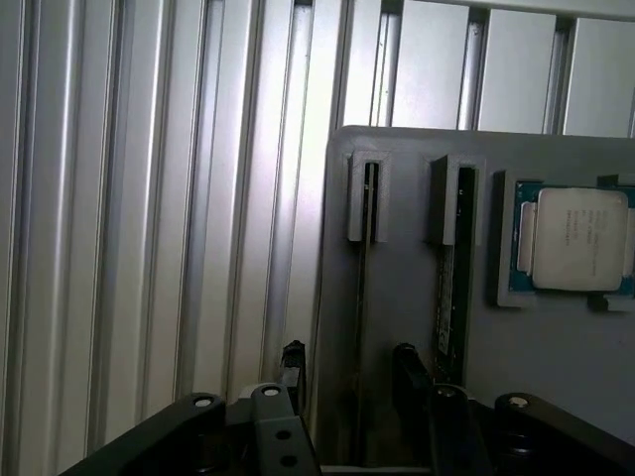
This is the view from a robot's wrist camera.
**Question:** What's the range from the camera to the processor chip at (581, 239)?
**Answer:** around 15.8 centimeters

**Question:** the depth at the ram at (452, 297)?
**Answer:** around 15.7 centimeters

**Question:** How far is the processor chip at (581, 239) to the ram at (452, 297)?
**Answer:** around 5.8 centimeters

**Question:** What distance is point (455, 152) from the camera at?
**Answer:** around 16.9 centimeters

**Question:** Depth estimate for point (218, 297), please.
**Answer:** around 17.9 centimeters

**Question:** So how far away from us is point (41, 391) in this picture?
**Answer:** around 18.0 centimeters

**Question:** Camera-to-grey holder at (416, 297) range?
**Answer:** around 17.2 centimeters

